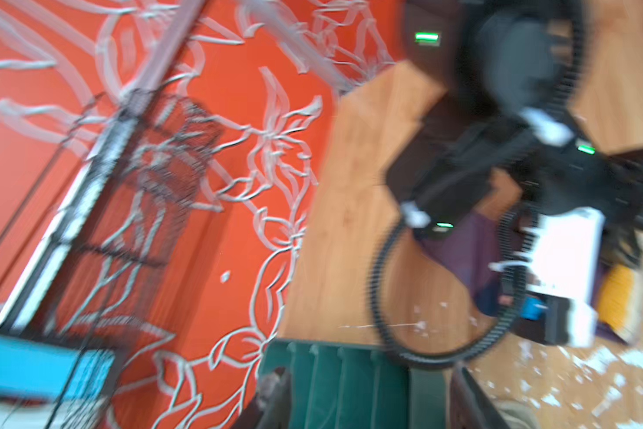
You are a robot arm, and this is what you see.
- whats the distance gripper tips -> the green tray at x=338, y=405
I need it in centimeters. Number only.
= 33.3
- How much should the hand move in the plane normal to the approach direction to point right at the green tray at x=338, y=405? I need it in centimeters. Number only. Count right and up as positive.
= (-3.1, -28.4)
